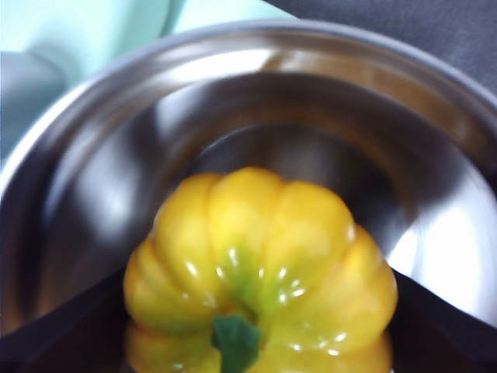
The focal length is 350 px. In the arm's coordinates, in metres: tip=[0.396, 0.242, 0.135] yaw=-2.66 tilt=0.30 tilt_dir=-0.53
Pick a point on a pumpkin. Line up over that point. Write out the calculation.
Pumpkin: at (260, 264)
Spot straight below the gripper: (257, 269)
Error right in the picture ≈ 0.007 m
Error up in the picture ≈ 0.016 m
Picture right, in the arm's axes = (cos(yaw), sin(yaw)) = (cos(-2.66), sin(-2.66)) = (-0.886, -0.463)
Picture up, in the arm's axes = (-sin(yaw), cos(yaw)) = (0.463, -0.886)
Move = error right × picture right + error up × picture up = 0.007 × (-0.886, -0.463) + 0.016 × (0.463, -0.886) = (0.001, -0.017) m
Goal = tip + move = (0.396, 0.242) + (0.001, -0.017) = (0.397, 0.225) m
Length of the move = √(0.001² + (-0.017)²) = 0.017 m
Lined up to begin with (within 0.02 m)? 0.017 < 0.02, so yes
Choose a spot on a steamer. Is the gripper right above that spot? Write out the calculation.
Steamer: at (256, 94)
Spot straight below the gripper: (257, 269)
Error right in the picture ≈ -0.003 m
Error up in the picture ≈ 0.061 m
Picture right, in the arm's axes = (cos(yaw), sin(yaw)) = (cos(-2.66), sin(-2.66)) = (-0.886, -0.463)
Picture up, in the arm's axes = (-sin(yaw), cos(yaw)) = (0.463, -0.886)
Move = error right × picture right + error up × picture up = -0.003 × (-0.886, -0.463) + 0.061 × (0.463, -0.886) = (0.031, -0.053) m
Goal = tip + move = (0.396, 0.242) + (0.031, -0.053) = (0.427, 0.189) m
Length of the move = √(0.031² + (-0.053)²) = 0.061 m
Lined up (within 0.02 m)? 0.061 ≥ 0.02, so no
